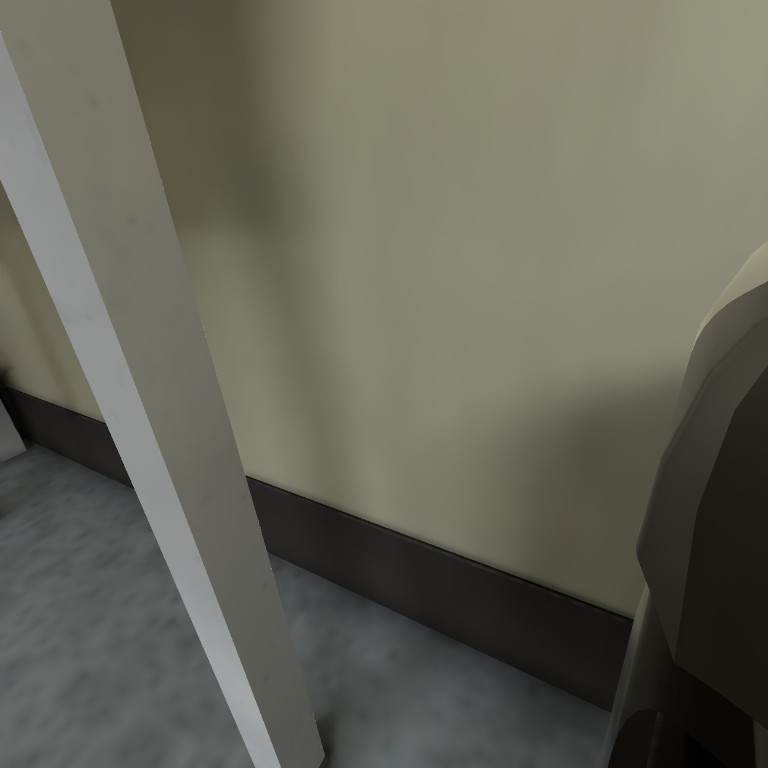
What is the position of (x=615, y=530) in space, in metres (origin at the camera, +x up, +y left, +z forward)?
(-0.086, -0.136, 0.250)

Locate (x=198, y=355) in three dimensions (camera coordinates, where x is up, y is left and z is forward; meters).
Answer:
(0.010, 0.068, 0.155)

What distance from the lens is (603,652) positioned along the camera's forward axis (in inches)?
11.32

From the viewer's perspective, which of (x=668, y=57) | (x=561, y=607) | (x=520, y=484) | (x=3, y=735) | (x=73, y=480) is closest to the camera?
(x=668, y=57)

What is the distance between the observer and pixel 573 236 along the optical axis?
0.196m

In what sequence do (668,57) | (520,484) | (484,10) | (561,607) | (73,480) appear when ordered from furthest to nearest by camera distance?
1. (73,480)
2. (561,607)
3. (520,484)
4. (484,10)
5. (668,57)

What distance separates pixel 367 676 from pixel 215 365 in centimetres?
28.6

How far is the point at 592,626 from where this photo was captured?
0.283m

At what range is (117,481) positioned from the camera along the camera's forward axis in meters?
0.579

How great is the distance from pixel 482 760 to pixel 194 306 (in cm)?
34.3

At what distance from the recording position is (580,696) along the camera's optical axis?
0.317 metres

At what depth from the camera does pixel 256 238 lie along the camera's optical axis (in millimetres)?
287

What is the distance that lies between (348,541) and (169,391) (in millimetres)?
271

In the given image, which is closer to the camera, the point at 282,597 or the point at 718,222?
the point at 718,222

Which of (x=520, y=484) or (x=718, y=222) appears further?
(x=520, y=484)

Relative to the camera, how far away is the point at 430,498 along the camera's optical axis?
12.28 inches

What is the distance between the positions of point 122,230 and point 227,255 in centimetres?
19.1

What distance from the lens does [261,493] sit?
413mm

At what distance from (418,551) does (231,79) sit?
1.122ft

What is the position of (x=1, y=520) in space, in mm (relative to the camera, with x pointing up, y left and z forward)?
(-169, 473, 526)

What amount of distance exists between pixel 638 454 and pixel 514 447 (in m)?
0.065

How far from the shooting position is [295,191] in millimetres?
257

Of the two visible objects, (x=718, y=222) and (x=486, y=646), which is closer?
(x=718, y=222)
